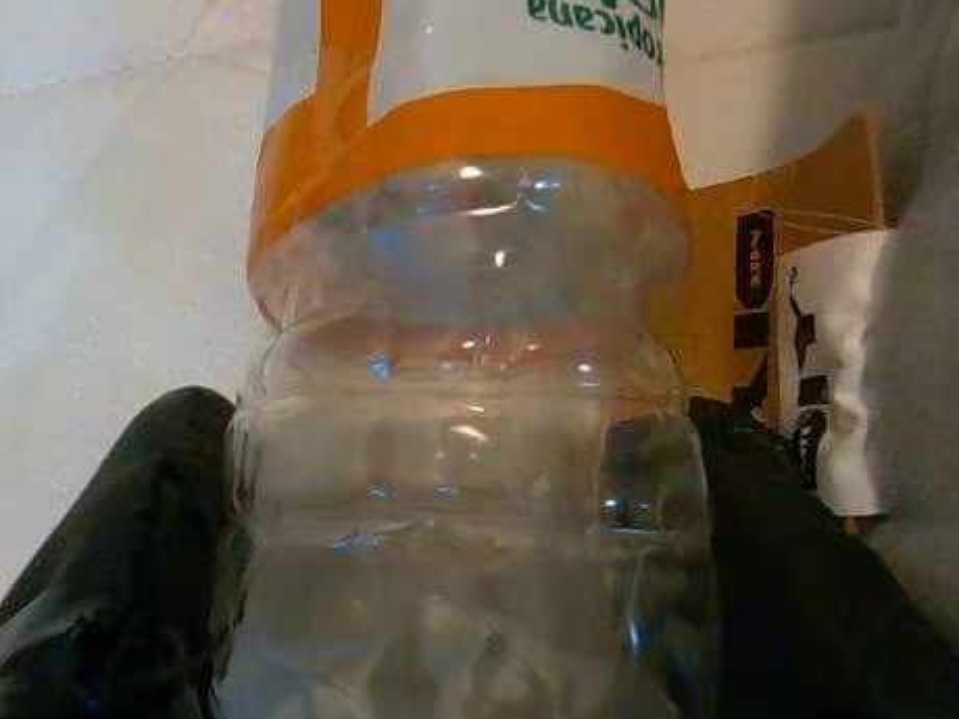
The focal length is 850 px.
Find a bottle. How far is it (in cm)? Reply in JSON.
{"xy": [472, 680], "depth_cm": 7.2}
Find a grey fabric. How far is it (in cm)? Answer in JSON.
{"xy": [953, 334], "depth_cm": 7.7}
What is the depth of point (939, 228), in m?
0.082
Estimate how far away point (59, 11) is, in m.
0.146
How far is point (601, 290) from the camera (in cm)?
8.2
